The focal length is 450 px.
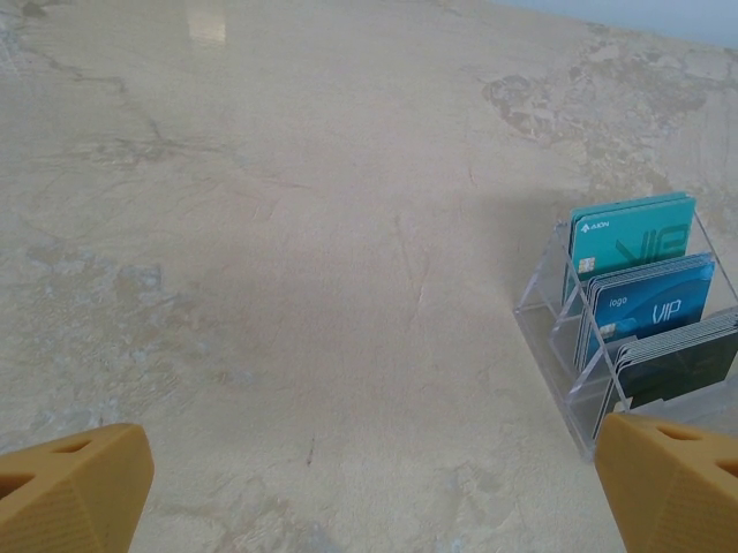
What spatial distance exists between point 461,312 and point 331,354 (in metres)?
0.086

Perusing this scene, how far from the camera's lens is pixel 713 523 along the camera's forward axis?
6.4cm

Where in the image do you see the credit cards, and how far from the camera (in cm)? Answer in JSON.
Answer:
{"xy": [640, 294], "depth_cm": 23.9}

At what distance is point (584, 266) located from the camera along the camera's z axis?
244 mm

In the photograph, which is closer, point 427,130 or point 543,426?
point 543,426

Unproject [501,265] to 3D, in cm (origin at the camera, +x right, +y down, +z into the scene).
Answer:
(9.1, -0.5, 30.1)

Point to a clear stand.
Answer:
(542, 311)

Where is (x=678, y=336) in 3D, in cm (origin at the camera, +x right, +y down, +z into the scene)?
(16.6, 3.4, 23.5)

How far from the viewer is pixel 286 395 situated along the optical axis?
23.5 centimetres

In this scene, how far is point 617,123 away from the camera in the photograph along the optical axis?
40.1 centimetres

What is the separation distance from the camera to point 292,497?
0.700 ft

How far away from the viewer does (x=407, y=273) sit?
0.284 meters

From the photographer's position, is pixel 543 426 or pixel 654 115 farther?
pixel 654 115

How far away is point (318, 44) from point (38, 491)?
38.7 centimetres

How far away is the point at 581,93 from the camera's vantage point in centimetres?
41.3

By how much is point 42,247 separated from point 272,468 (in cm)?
17.8

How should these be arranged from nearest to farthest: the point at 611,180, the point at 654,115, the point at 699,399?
the point at 699,399
the point at 611,180
the point at 654,115

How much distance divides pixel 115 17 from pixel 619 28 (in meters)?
0.498

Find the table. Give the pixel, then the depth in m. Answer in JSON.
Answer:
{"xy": [288, 230], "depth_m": 0.284}

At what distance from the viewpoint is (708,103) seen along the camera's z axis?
1.459 feet
